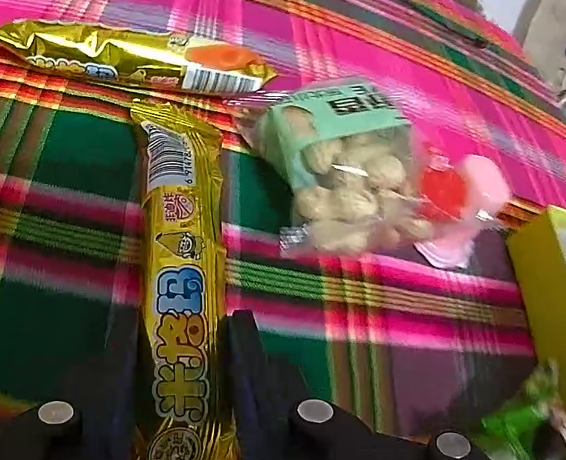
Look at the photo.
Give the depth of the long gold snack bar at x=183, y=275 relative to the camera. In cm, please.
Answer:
~11.6 cm.
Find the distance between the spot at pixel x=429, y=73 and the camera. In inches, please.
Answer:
~12.5 in.
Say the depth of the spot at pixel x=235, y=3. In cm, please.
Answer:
~26.4 cm.
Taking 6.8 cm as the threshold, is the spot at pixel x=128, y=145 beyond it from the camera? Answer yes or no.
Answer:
Yes.
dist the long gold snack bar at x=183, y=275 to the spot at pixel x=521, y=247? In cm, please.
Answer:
~18.6 cm.
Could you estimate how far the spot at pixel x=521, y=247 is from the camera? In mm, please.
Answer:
~220 mm.
